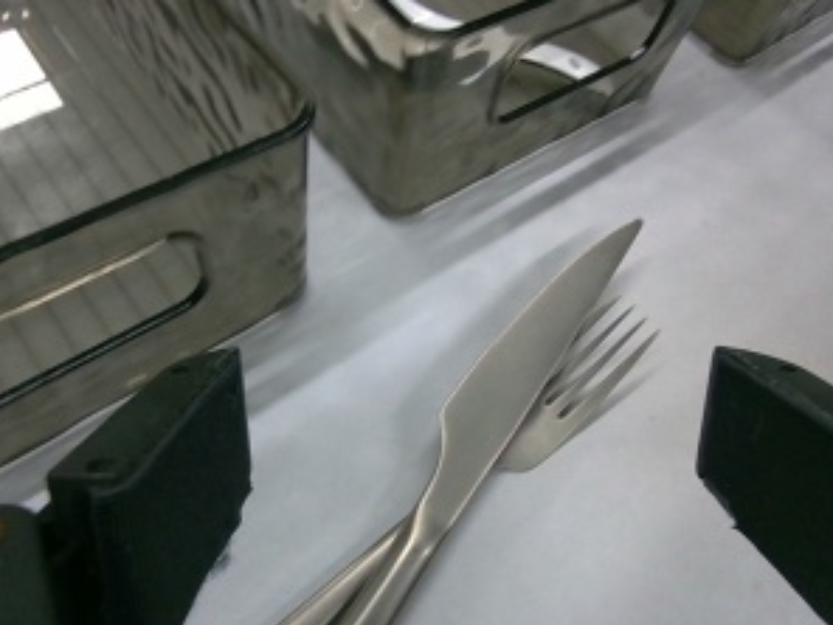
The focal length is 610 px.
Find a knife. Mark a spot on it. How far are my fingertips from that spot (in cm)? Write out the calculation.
Where the fingertips would meet: pixel (479, 378), depth ≈ 11.4 cm
Knife: pixel (482, 412), depth ≈ 17.3 cm
Ahead = object depth - fingertip depth = 17.3 - 11.4 = 5.9 cm
Right of the fingertips ≈ 0.6 cm
Down from the fingertips ≈ 1.3 cm
Distance = √(ahead² + right² + down²) = √(5.9² + 0.6² + 1.3²) = 6.1 cm
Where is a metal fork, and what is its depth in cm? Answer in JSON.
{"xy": [569, 401], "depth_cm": 19.6}
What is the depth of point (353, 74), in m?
0.184
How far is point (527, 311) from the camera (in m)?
0.185
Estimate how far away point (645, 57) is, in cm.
23.9
